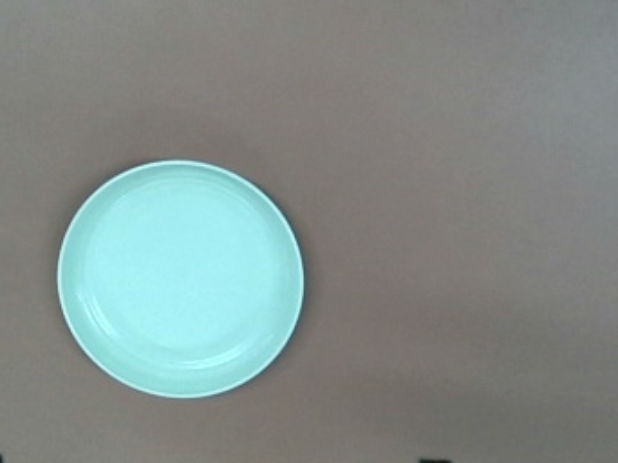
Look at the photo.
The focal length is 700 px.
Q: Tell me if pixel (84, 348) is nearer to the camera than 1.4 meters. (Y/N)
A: Y
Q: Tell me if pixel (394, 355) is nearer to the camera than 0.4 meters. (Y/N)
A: N
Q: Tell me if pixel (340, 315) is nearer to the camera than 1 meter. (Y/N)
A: Y
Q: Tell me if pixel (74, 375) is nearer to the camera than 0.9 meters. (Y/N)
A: Y
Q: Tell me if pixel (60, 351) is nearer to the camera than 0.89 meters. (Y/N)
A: Y
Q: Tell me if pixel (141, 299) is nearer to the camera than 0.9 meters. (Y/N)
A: Y
